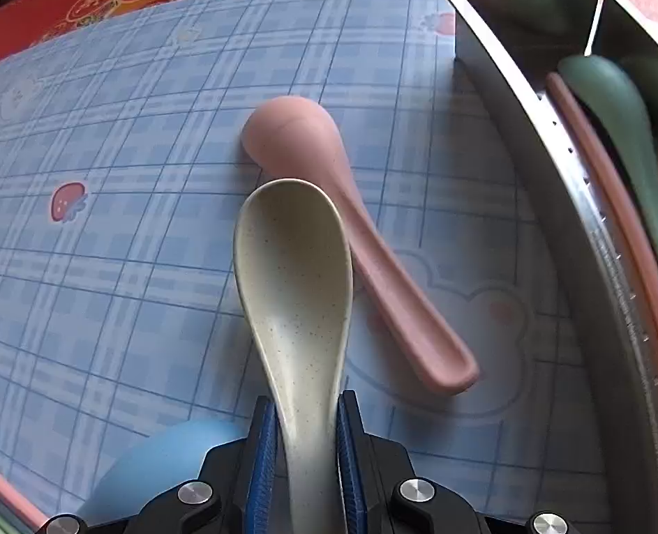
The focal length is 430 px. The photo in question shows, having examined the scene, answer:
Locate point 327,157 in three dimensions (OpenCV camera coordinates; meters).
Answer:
(0.000, -0.040, 0.152)

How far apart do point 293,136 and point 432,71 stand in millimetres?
82

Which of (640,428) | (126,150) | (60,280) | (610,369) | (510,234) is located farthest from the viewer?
(126,150)

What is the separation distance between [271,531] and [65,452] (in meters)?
0.091

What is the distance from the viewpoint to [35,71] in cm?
27.8

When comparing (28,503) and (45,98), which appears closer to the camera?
(28,503)

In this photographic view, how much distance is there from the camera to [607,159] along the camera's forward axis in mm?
145

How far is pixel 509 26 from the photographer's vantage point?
0.171 metres

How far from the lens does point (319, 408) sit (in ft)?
0.384

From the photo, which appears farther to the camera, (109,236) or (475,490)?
(109,236)

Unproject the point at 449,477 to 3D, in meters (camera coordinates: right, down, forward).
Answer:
(0.037, 0.062, 0.115)

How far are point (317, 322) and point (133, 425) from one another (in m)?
0.078

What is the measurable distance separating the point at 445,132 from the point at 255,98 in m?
0.091

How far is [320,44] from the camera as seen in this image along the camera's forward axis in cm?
20.7

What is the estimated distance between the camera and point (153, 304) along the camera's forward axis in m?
0.157

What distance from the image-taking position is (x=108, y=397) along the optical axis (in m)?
0.144

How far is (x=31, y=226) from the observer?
193 millimetres
